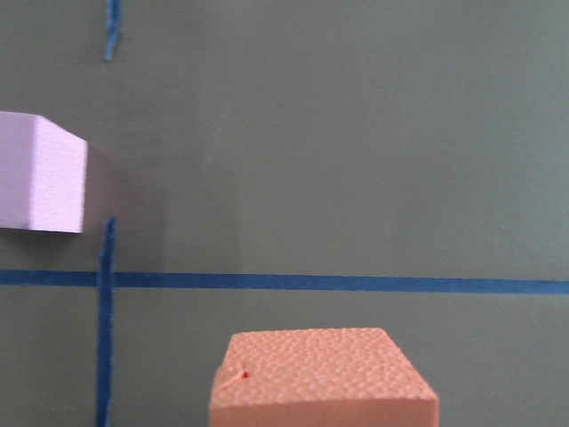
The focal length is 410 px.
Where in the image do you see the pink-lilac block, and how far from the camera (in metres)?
(40, 173), 0.217 metres

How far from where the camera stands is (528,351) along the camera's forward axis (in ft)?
0.936

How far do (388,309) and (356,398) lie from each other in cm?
19.4

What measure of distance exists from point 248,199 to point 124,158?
8.6 cm

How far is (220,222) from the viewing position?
0.905ft

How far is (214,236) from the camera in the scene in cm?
27.5

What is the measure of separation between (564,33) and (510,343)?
230 millimetres

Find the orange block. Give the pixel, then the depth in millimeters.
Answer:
(320, 378), 104 millimeters

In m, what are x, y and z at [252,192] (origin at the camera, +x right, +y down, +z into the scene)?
(-0.021, -0.015, 0.279)

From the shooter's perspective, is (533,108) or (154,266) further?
(533,108)

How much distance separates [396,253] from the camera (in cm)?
28.3

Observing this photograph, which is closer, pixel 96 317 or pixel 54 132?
pixel 54 132

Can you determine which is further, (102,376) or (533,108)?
(533,108)

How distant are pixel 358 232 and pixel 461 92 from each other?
12.6cm

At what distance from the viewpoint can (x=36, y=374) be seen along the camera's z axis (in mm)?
261

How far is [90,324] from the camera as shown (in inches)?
10.44

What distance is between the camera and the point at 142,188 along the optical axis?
10.77 inches

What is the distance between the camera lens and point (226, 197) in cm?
27.7

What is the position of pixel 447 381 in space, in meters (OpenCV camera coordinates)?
(0.111, 0.113, 0.280)
